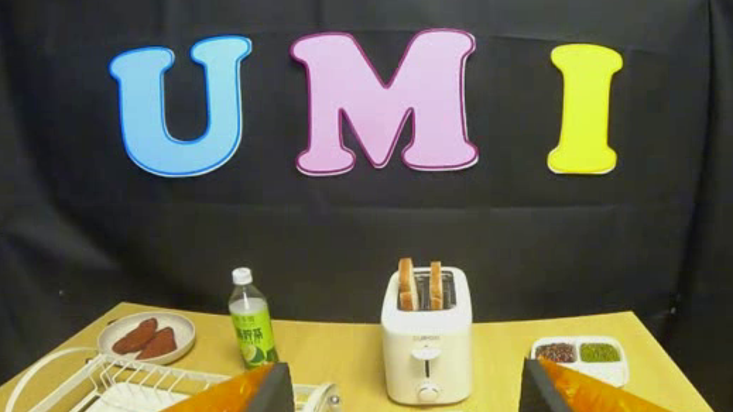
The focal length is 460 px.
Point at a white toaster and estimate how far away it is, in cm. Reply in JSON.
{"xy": [425, 336], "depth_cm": 55.3}
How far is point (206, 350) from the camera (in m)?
0.709
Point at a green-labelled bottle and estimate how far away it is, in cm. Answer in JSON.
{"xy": [252, 318], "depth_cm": 62.2}
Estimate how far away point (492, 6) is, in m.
0.829
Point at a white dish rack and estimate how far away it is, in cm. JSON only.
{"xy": [116, 398], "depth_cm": 50.7}
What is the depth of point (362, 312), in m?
0.930
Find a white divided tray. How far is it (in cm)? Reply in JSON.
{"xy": [591, 357], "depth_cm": 66.2}
